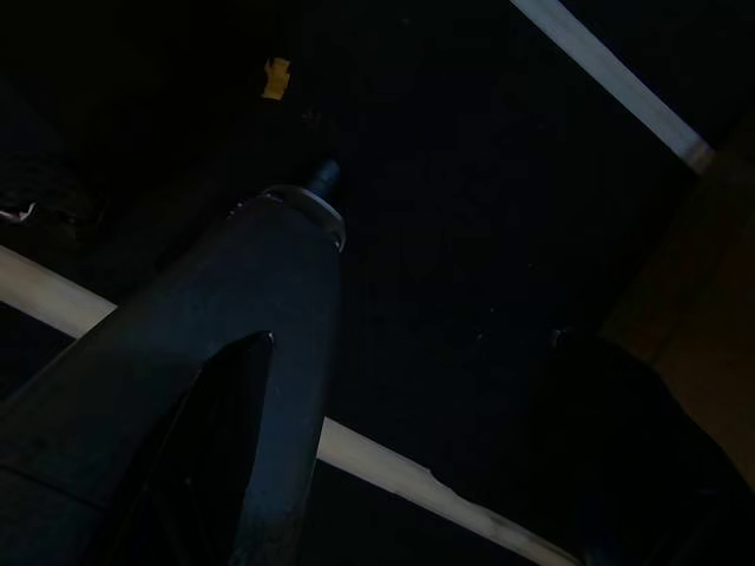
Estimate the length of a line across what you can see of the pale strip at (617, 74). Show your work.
True span ≈ 3.8 cm
Opposite edges: (605, 88), (625, 66)
Span in the image = √((625 - 605)² + (88 - 66)²) = 30 px
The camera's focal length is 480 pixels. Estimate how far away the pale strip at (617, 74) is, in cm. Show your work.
Distance from the camera = focal length × true span / span in the image = 480 × 3.8 / 30 = 60.8 cm
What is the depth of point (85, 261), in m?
0.539
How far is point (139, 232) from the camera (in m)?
0.541
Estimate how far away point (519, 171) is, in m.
0.582
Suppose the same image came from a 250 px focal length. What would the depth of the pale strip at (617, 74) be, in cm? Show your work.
Distance from the camera = focal length × true span / span in the image = 250 × 3.8 / 30 = 31.7 cm
